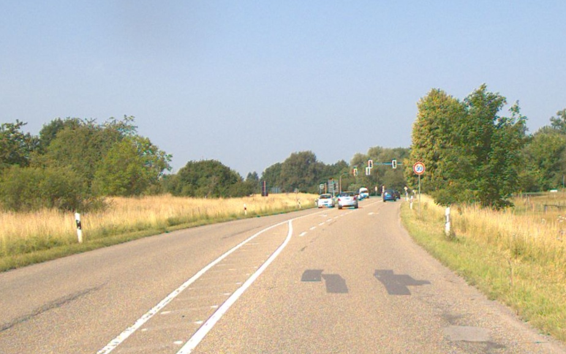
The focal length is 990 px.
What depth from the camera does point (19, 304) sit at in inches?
542

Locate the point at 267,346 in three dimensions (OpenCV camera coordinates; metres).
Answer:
(-0.15, 1.63, 9.99)

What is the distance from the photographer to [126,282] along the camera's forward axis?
56.1ft

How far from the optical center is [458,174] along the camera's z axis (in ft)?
159

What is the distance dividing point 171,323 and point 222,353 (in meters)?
2.15

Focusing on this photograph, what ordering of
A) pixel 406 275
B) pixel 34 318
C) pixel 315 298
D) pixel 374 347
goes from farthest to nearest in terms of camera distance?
1. pixel 406 275
2. pixel 315 298
3. pixel 34 318
4. pixel 374 347

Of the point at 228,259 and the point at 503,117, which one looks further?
the point at 503,117

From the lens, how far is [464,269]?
18.8m

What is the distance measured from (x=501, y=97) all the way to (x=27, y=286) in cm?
3503

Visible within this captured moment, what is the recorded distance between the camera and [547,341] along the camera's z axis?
1048 centimetres

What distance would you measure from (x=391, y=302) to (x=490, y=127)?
116 feet

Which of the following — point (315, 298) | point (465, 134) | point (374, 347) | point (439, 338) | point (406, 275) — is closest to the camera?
point (374, 347)

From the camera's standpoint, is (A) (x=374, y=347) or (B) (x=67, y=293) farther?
(B) (x=67, y=293)

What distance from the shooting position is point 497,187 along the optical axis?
47903mm

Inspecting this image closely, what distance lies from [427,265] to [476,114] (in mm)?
27699

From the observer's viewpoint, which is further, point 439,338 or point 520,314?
point 520,314

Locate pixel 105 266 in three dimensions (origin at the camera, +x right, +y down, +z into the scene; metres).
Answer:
(-3.80, 1.83, 21.40)

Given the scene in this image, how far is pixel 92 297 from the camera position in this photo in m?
14.5

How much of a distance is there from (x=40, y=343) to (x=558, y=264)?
12531 mm

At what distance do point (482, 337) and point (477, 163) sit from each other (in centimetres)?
3868

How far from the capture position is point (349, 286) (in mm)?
16117

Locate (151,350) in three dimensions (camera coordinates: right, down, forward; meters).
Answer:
(-1.29, 1.62, 9.74)

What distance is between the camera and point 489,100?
47.8 metres
